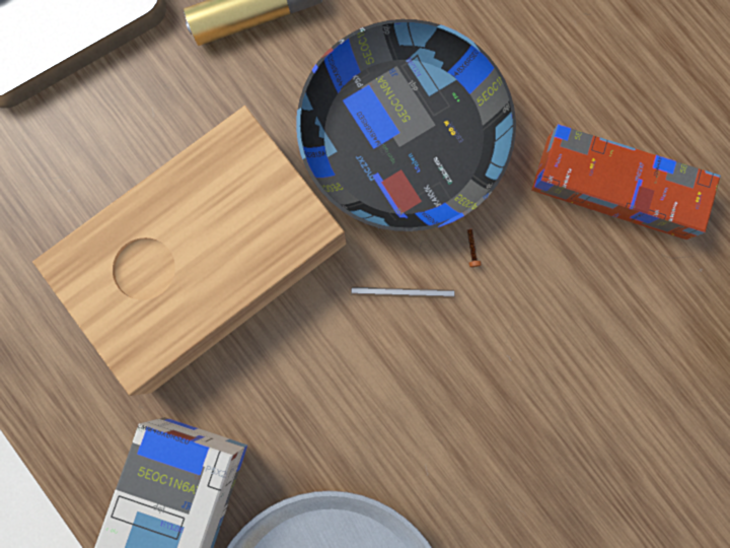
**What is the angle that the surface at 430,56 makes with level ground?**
approximately 51 degrees

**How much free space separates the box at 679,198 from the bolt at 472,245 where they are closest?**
approximately 3.5 cm

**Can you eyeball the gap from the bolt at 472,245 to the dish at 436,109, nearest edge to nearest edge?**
approximately 1.2 cm

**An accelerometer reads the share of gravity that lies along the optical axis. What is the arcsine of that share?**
approximately 83 degrees

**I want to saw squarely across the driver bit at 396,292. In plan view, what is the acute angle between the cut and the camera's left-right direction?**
approximately 89 degrees

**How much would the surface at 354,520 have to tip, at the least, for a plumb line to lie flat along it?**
approximately 90 degrees

